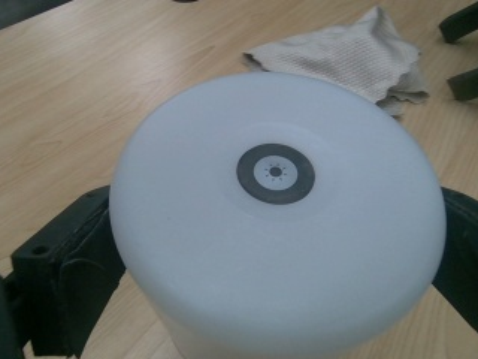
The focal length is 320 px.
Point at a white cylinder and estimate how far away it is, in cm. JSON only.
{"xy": [278, 205], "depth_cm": 6.6}
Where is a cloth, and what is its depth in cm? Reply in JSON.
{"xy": [359, 56], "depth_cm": 26.7}
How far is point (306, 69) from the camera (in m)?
0.284
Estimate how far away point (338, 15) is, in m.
0.359
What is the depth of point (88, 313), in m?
0.074
